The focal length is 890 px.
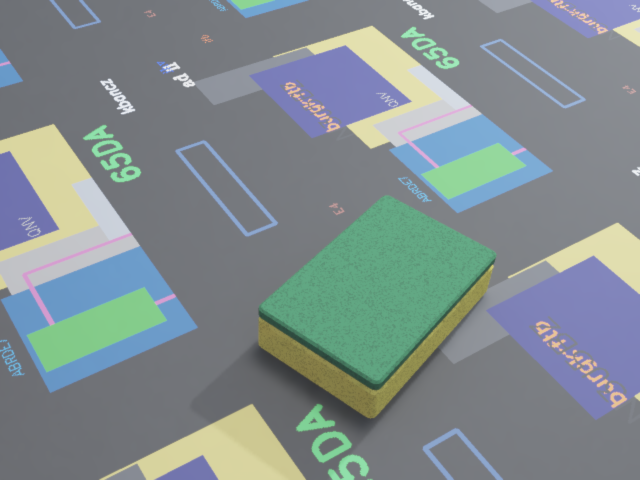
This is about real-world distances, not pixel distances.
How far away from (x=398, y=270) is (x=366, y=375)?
58mm

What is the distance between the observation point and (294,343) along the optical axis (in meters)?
0.36

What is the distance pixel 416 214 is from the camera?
0.41 meters

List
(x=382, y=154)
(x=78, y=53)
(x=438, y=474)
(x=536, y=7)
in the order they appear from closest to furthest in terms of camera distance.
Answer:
1. (x=438, y=474)
2. (x=382, y=154)
3. (x=78, y=53)
4. (x=536, y=7)

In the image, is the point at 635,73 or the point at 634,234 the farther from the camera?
the point at 635,73

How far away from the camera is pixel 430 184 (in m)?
0.46

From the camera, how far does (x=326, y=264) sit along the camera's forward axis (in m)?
0.38

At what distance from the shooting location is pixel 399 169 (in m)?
0.47

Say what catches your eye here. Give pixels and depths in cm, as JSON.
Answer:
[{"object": "sponge", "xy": [375, 303], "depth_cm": 36.6}]

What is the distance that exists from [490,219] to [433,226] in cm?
5.5

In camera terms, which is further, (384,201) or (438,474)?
(384,201)

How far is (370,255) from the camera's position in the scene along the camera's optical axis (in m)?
0.39

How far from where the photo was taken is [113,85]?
509 millimetres

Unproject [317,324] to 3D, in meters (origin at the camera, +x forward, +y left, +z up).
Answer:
(0.357, 0.001, -0.034)

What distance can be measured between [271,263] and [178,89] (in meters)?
0.15

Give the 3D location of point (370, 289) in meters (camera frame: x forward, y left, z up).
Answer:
(0.372, -0.021, -0.021)

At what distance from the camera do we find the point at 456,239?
0.40m

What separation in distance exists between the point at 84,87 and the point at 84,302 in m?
0.16
